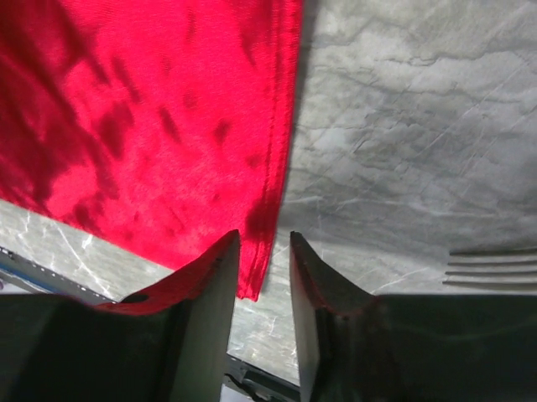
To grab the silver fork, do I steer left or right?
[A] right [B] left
A
